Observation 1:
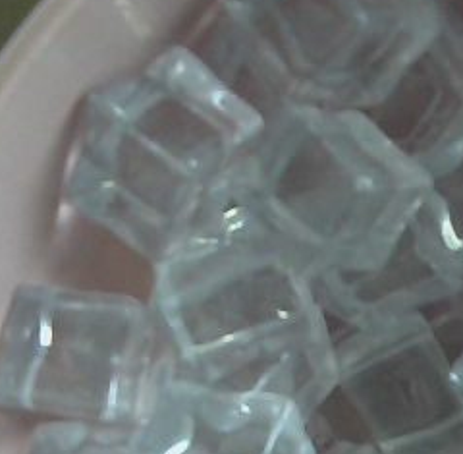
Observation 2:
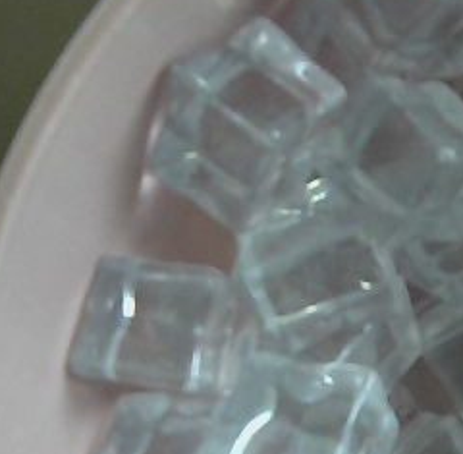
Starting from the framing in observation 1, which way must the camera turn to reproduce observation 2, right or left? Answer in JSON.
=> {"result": "left"}
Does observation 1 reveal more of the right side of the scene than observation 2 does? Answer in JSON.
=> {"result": "yes"}
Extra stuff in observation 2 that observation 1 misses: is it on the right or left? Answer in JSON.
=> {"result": "left"}
